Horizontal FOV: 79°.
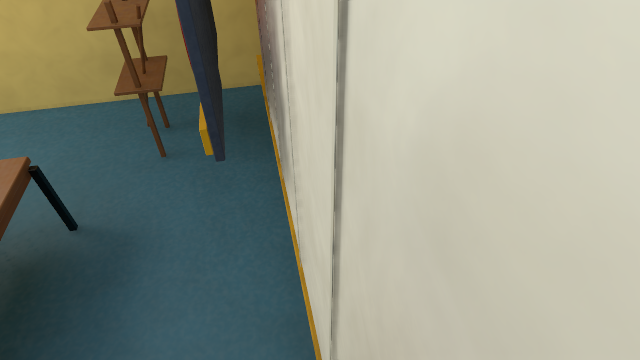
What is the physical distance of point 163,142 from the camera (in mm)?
4358

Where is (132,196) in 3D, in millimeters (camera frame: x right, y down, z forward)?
(-1805, 159, 3739)

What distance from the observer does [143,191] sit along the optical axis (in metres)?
3.788

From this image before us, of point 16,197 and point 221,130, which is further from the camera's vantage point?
point 16,197

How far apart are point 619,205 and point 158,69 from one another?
421.4 cm

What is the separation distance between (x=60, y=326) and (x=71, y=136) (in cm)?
248.6

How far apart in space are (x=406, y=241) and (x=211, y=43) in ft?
8.233

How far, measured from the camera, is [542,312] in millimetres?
255

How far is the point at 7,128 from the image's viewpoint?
458.6 cm

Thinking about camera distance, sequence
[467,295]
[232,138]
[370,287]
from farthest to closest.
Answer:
[232,138] → [370,287] → [467,295]

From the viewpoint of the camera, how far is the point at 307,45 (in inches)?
40.03

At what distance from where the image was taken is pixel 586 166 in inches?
7.99

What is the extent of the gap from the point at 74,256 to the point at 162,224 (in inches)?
28.31

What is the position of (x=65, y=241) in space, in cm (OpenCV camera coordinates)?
(-219.4, 53.0, 334.7)

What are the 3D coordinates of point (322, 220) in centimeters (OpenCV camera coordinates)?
(0.8, 12.9, 123.4)

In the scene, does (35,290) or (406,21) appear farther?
(35,290)

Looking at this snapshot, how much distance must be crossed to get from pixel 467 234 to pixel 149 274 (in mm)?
3214

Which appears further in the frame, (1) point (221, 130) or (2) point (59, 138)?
(2) point (59, 138)

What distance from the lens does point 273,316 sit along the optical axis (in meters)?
2.826

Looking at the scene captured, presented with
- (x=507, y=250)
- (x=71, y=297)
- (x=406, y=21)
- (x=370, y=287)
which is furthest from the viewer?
(x=71, y=297)

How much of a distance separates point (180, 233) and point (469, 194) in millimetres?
3389

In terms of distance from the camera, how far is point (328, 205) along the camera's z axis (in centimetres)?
106.9

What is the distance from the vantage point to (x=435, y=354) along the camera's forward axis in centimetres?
45.2
